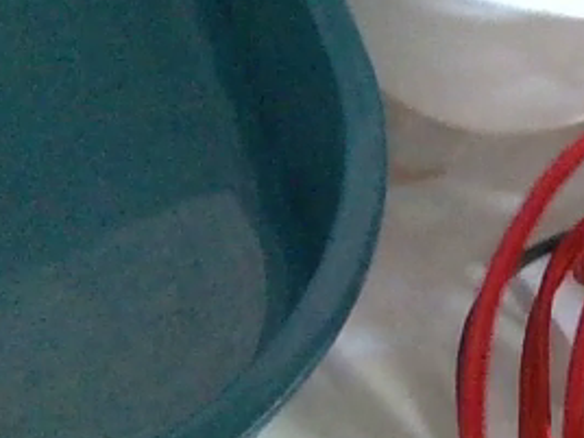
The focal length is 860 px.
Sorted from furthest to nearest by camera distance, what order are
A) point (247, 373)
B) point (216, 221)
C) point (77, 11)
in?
point (77, 11), point (216, 221), point (247, 373)

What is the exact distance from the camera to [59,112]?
7.56 inches

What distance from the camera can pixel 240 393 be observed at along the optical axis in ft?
0.342

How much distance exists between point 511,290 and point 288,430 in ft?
0.174

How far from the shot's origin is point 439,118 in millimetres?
191

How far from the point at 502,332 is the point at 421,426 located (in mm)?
25

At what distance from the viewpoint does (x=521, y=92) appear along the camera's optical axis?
173 mm

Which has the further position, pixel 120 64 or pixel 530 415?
pixel 120 64

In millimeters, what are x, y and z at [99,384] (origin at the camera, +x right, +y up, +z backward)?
(-35, -31, -168)

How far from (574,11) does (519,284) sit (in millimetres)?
59

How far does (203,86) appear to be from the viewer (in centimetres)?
19.2

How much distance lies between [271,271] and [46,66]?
0.227 ft

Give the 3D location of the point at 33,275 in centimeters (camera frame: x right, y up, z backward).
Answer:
(-5.0, -1.1, -17.7)

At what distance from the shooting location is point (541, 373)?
16.0cm

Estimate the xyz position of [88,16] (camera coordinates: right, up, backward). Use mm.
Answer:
(-45, 45, -202)

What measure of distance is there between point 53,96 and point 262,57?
53 millimetres

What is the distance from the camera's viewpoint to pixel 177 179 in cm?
18.4

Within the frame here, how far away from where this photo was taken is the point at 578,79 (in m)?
0.167

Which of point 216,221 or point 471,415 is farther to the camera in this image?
point 216,221

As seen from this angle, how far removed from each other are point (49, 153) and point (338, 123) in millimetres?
88

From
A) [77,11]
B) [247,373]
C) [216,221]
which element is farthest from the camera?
[77,11]

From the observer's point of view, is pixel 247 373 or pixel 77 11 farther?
pixel 77 11

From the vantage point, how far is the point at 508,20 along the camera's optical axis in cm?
14.4
